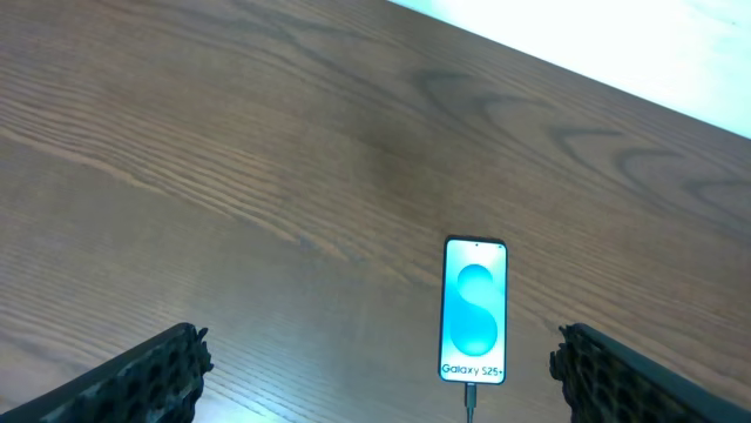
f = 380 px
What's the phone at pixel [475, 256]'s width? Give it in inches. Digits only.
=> 2.9
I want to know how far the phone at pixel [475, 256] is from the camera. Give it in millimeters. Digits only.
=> 446
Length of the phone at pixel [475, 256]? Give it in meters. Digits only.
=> 0.161
